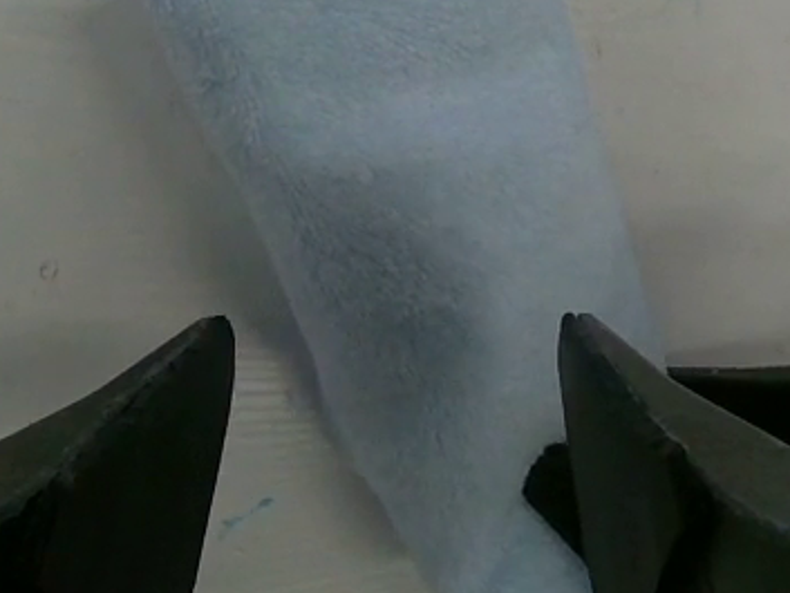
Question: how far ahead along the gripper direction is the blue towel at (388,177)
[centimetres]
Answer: 2.8 centimetres

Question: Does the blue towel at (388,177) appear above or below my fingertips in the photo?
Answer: above

